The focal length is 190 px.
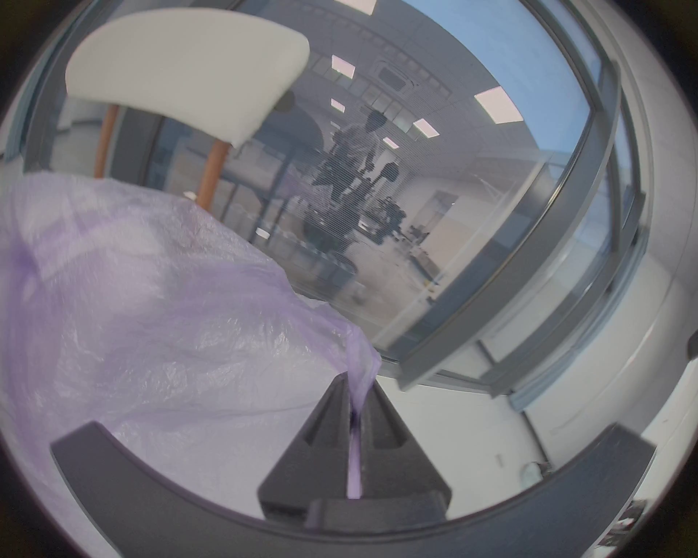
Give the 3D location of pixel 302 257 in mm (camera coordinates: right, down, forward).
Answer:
(-145, -73, 594)

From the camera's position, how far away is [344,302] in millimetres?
713

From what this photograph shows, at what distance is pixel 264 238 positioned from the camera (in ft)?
1.799

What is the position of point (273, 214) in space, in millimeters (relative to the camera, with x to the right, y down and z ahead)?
(-220, -192, 520)

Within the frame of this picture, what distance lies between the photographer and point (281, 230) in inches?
21.49

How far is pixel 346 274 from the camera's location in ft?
2.148

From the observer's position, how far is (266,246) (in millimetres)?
556

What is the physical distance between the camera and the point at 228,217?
498 mm

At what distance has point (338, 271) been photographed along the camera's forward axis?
0.642 m

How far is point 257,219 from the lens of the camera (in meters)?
0.517

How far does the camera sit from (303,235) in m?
0.564
